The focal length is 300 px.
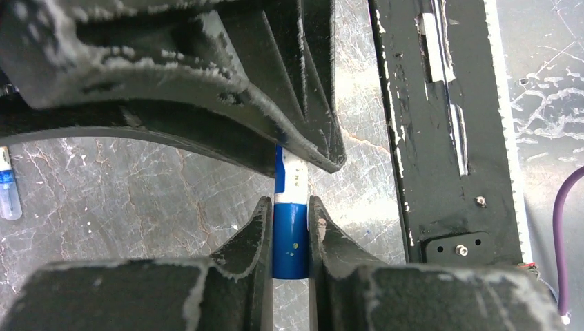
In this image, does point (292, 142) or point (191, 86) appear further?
point (292, 142)

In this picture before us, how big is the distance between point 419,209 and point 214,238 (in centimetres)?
20.1

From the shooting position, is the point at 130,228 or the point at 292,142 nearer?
the point at 292,142

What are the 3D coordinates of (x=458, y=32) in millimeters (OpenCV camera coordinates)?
(169, -135, 297)

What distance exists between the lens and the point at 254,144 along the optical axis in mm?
145

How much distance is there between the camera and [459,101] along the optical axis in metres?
0.296

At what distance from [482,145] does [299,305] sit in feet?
0.798

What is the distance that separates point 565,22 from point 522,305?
41.2 centimetres

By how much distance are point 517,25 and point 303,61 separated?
31.9 cm

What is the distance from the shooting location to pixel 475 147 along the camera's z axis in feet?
0.975

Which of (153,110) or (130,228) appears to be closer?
(153,110)

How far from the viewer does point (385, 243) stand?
0.960 ft

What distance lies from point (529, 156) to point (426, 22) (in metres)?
0.174

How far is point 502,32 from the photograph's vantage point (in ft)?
0.985

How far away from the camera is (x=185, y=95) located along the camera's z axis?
70 mm

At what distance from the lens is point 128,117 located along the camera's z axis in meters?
0.099

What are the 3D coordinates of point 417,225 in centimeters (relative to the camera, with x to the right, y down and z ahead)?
(12.5, 6.0, 29.4)

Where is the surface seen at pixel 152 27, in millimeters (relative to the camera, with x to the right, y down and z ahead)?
(-29, -28, 61)

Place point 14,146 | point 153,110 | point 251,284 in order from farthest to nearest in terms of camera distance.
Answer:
point 14,146
point 153,110
point 251,284

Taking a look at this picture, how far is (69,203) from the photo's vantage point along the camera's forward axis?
271mm

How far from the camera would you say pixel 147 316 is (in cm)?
3.1

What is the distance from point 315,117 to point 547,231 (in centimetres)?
32.5

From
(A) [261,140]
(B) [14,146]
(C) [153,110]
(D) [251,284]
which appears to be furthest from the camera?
(B) [14,146]
